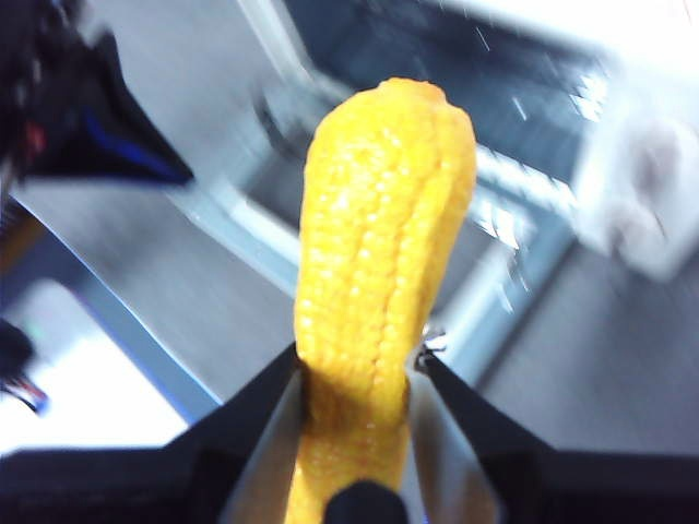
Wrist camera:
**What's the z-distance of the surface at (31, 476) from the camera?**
5.3cm

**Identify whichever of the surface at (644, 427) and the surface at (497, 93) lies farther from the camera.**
the surface at (497, 93)

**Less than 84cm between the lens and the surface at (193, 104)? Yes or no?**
yes

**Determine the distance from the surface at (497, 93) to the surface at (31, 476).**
46.0cm

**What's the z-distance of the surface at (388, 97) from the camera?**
10.4cm

